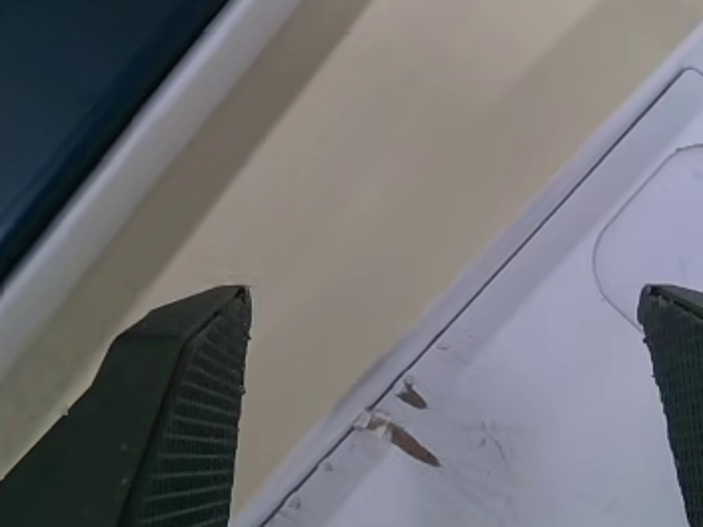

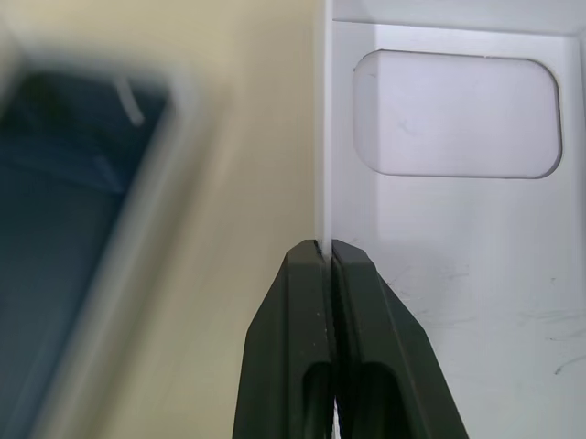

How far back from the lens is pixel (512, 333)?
About 10.8 cm

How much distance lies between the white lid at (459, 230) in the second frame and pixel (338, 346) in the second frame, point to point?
About 6.7 cm

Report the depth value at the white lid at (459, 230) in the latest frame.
About 11.3 cm

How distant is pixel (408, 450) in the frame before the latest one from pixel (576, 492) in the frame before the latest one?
About 3.1 cm

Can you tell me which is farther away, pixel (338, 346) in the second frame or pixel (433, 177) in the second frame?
Pixel (433, 177) in the second frame

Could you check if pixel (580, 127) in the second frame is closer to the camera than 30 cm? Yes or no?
Yes

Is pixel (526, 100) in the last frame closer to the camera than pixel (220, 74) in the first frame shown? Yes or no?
Yes

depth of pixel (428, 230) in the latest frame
About 11.2 cm

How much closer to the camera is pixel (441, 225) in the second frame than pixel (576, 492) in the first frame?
3.0 cm

